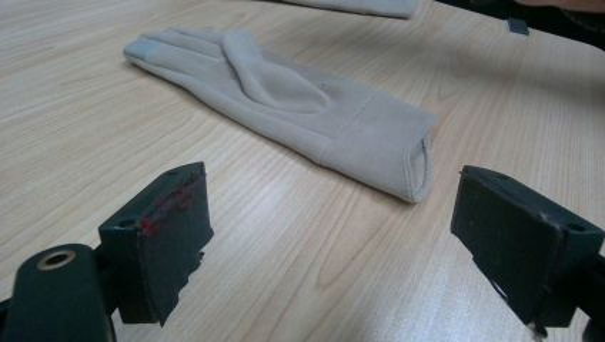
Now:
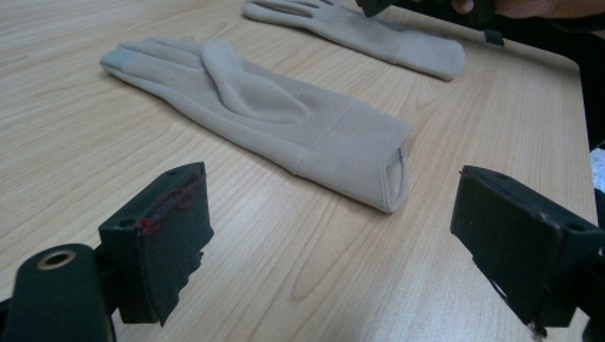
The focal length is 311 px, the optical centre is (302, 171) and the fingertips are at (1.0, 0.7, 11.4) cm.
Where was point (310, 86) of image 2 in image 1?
[331, 75]
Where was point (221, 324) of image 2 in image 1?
[249, 308]
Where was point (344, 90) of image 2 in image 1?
[365, 80]
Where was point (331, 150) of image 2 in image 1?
[354, 139]
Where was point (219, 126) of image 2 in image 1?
[240, 115]
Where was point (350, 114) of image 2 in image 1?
[372, 104]
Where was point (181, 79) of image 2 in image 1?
[203, 68]
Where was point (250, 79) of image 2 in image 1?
[271, 68]
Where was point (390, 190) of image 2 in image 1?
[414, 180]
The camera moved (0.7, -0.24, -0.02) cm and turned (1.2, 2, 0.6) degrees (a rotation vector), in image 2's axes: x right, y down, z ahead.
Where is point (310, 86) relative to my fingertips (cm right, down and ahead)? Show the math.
Same point in image 1: (331, 75)
Lens distortion: small
Without the rotation = (331, 75) rotated by (-1.2, -2, -0.6) degrees = (319, 82)
Disparity in x = 319 − 310 = 9 px, too small to triangulate
Estimated depth ≈ 24.2 cm
Right of the camera = (x − centre x) × depth / focal length = (310 − 302) × 24.2 / 311 = 0.6 cm
Down from the camera = (y − centre y) × depth / focal length = (86 − 171) × 24.2 / 311 = -6.6 cm
Offset = (right, down, depth) − fingertips = (0.6, -6.6, 24.2) − (1.0, 0.7, 11.4) = (-0.4, -7.3, 12.8) cm
Between the fingers? no
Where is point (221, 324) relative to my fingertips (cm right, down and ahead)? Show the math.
Same point in image 1: (249, 308)
Lens distortion: small
Without the rotation = (249, 308) rotated by (-1.2, -2, -0.6) degrees = (239, 317)
Disparity in x = 239 − 221 = 18 px
Pixels from centre = 239 − 302 = -63 px
Depth = (focal length × move right − pixels from centre × move ahead) / disparity = (311 × 0.7 − (-63) × (-0.02)) / 18 = (217.7 − 1.26) / 18 = 216.44 / 18 = 12.0 cm
Right of the camera = (x − centre x) × depth / focal length = (221 − 302) × 12.0 / 311 = -3.1 cm
Down from the camera = (y − centre y) × depth / focal length = (324 − 171) × 12.0 / 311 = 5.9 cm
Offset = (right, down, depth) − fingertips = (-3.1, 5.9, 12.0) − (1.0, 0.7, 11.4) = (-4.1, 5.2, 0.6) cm
Between the fingers? no
